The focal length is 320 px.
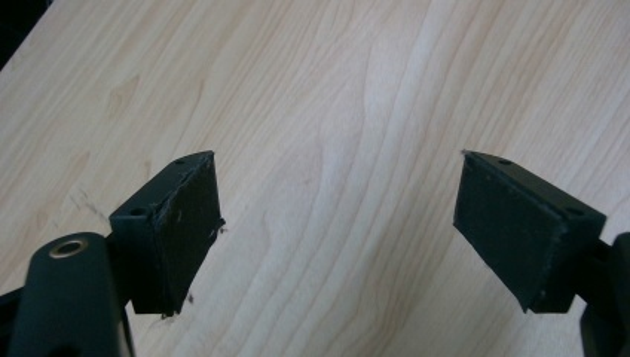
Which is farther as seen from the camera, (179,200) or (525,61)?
(525,61)

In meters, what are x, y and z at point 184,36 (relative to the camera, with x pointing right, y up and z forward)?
(-0.108, 0.118, 0.265)

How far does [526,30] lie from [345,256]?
6.37 inches

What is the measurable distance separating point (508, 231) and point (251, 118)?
175mm

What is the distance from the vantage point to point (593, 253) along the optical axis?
0.071 meters

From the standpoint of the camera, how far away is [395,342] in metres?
0.158

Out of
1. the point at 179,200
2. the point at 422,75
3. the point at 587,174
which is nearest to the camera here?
the point at 179,200

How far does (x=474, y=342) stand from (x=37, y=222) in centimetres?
31.5

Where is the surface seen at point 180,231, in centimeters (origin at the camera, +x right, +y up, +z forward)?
(-3.3, -1.3, 8.0)

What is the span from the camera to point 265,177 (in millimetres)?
206

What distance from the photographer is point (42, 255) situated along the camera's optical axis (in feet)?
0.213

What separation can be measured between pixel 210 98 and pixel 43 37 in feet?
0.789

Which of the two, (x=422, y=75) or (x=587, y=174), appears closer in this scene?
(x=587, y=174)

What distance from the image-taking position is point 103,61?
290 mm

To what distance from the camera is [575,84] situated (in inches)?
6.42

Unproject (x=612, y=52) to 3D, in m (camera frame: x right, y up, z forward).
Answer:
(0.150, 0.064, 0.162)

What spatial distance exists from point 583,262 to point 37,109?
1.310 feet

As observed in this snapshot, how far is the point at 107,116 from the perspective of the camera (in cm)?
26.5

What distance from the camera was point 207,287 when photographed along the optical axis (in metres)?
0.193

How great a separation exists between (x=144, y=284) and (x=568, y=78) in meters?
0.207

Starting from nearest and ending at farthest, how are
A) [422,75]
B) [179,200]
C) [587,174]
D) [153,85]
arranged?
1. [179,200]
2. [587,174]
3. [422,75]
4. [153,85]

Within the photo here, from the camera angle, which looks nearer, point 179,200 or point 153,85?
point 179,200

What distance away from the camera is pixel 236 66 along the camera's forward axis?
0.238 meters
